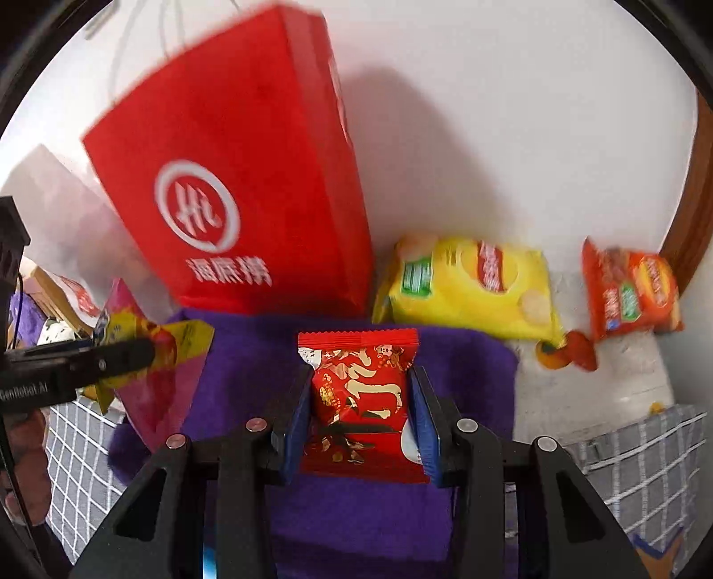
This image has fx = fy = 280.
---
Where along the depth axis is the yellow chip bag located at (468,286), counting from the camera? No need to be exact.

about 235 millimeters

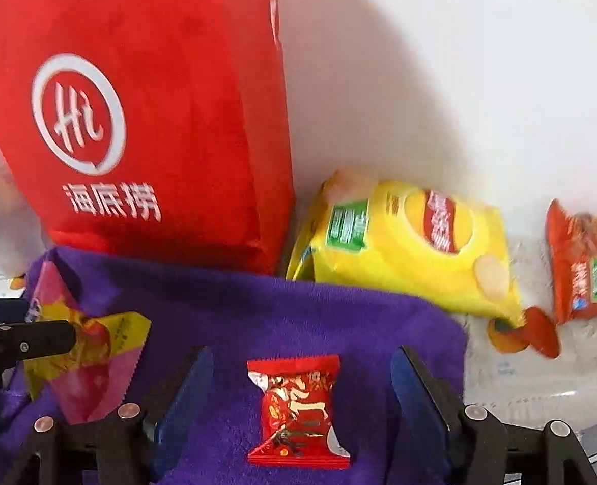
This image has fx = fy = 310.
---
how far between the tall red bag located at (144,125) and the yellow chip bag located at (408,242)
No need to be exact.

about 185 millimeters

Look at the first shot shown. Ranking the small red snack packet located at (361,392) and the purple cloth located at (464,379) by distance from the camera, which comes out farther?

the purple cloth

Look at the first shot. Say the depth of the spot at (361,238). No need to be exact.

about 254 millimeters

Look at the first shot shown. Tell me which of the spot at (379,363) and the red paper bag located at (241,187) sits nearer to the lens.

the spot at (379,363)

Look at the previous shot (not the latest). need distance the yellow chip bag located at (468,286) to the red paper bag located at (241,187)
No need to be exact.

about 201 millimeters

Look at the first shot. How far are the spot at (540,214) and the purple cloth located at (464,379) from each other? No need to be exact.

about 209 millimeters

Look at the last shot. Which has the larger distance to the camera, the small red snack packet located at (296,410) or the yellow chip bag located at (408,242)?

the yellow chip bag

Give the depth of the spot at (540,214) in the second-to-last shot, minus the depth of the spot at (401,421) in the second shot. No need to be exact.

101 millimeters

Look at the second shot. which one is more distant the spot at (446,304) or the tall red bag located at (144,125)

the spot at (446,304)

